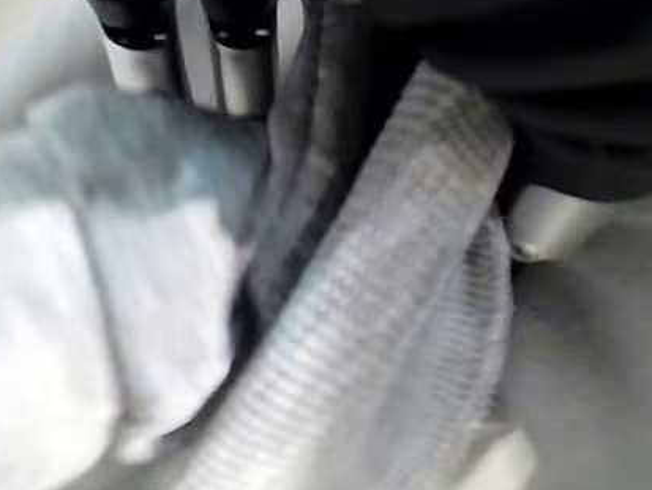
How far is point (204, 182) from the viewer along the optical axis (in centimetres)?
9.6

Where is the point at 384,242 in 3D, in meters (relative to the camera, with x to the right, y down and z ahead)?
(0.009, 0.000, 0.076)

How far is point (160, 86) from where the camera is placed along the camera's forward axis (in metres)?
0.100

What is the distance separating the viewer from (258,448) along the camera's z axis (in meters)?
0.083

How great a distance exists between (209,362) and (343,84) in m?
0.055

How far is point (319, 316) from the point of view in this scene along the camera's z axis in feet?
0.247

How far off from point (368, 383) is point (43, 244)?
64mm

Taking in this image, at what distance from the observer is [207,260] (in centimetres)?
9.3

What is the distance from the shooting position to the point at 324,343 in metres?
0.075

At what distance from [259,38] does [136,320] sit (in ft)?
0.189

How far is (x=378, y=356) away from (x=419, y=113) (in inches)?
1.49

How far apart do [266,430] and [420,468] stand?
0.129 feet

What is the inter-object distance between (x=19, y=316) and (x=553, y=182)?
0.308 feet

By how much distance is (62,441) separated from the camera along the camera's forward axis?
0.089 meters

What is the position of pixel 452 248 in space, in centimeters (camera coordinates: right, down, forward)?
(1.9, 0.1, 7.6)

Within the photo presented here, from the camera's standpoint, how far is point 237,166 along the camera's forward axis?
0.319 feet

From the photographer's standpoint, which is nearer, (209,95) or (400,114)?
(400,114)

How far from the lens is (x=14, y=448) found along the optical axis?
0.087 meters

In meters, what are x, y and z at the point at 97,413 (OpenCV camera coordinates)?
(-0.041, 0.030, 0.089)

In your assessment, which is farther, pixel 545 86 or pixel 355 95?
pixel 355 95

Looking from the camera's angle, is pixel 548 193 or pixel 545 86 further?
pixel 548 193
